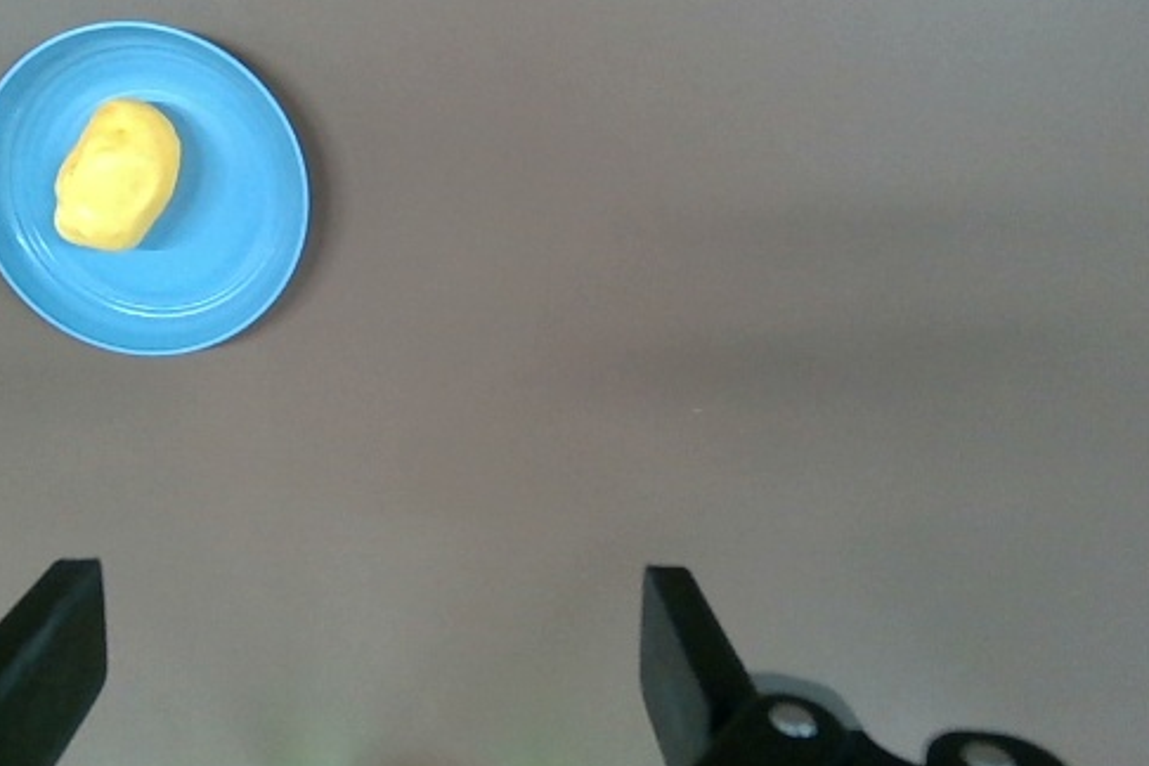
When adding a border on one side to centre the plate at pixel (244,213), which side is left without a border, left or right? Right
What sign is the plate at pixel (244,213)'s horizontal offset from centre if rightward counts as positive, negative or positive? Negative
